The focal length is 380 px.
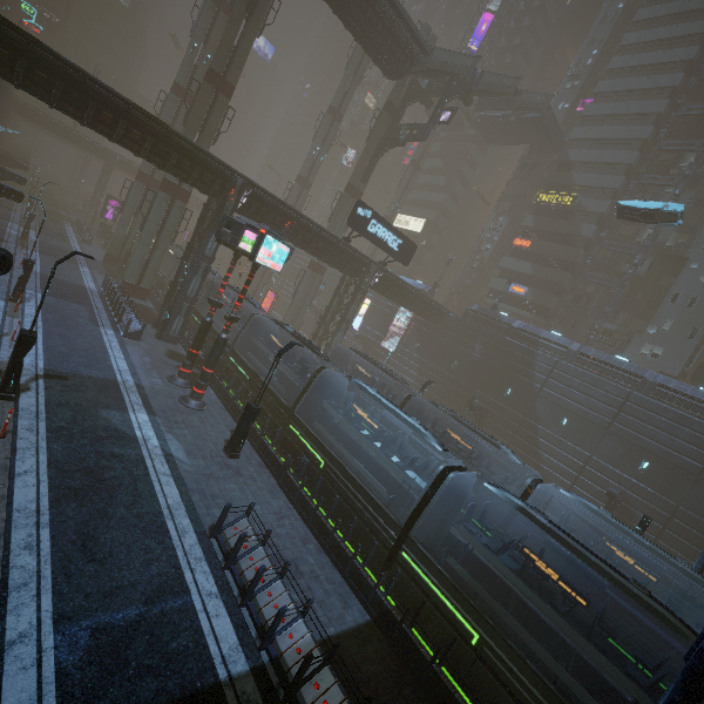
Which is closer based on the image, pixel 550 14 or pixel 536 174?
pixel 536 174

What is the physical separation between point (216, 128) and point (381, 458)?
99.6ft

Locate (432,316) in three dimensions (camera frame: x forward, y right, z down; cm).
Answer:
(4139, 889, -394)

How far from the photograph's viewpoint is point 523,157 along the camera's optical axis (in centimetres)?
5363

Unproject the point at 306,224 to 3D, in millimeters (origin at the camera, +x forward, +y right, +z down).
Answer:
(27835, -3314, -9367)

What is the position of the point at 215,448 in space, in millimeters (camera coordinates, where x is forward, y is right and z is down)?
(16295, -5909, 4195)

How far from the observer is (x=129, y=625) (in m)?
8.11

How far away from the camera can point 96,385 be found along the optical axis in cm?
1663

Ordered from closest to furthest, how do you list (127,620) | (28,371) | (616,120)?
(127,620) → (28,371) → (616,120)

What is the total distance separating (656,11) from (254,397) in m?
64.4

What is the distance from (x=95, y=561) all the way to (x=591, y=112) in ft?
207

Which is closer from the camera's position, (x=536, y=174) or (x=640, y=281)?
(x=640, y=281)

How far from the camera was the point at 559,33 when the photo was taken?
62795 mm

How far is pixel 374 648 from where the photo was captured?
34.4 ft

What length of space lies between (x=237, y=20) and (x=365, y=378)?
29.0m

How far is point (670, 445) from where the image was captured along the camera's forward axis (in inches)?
1057

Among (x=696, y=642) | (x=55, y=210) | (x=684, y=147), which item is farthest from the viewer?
(x=55, y=210)

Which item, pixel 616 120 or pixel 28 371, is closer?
pixel 28 371

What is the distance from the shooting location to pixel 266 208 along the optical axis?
26.2 m

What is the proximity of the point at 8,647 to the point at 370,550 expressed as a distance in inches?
368

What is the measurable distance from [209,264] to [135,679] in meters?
22.6

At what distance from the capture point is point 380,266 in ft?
112

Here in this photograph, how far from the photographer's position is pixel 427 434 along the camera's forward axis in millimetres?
14586
